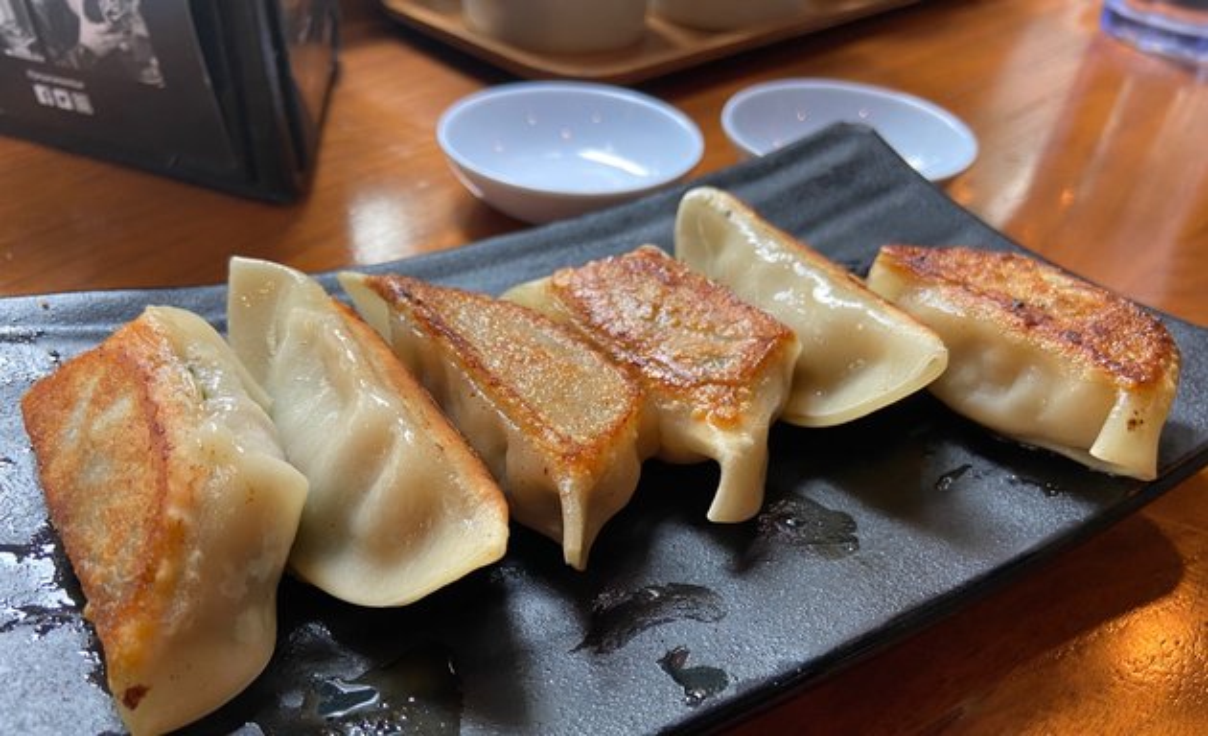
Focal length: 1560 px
Before I go further, how long is the white ceramic sauce dish at (564, 146)?
(A) 3.7 cm
(B) 12.7 cm
(C) 5.6 cm
(D) 8.5 cm
Answer: (D)
The pan-fried gyoza dumpling at (363, 447) to the white ceramic sauce dish at (564, 146), how far?
(A) 2.6 cm
(B) 5.3 cm
(C) 10.9 cm
(D) 22.4 cm
Answer: (D)
In terms of depth, which comes first from the camera: the white ceramic sauce dish at (564, 146) or the pan-fried gyoza dumpling at (363, 447)?
(A) the white ceramic sauce dish
(B) the pan-fried gyoza dumpling
Answer: (B)
